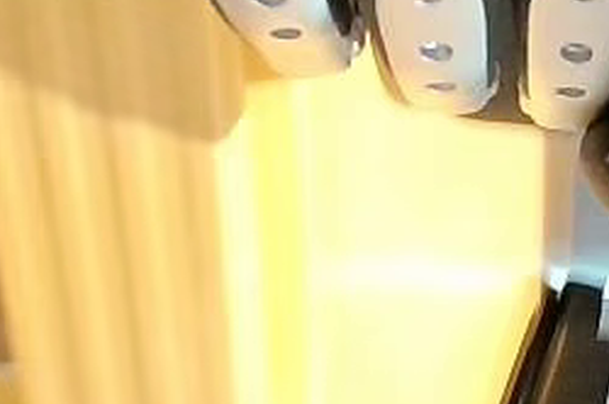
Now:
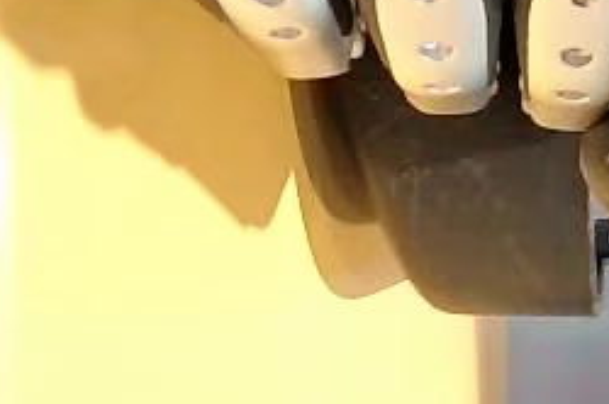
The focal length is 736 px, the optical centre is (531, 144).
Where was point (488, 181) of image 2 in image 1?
hidden
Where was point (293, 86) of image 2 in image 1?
out of view
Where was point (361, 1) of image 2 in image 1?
on the gripper
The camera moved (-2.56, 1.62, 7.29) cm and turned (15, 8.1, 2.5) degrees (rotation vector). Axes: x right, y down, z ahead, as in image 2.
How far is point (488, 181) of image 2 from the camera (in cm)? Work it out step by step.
In image 1: hidden, so can't triangulate
Estimated depth ≈ 14.5 cm
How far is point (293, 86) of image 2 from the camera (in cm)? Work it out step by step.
In image 1: out of view, so can't triangulate
Estimated depth ≈ 13.3 cm
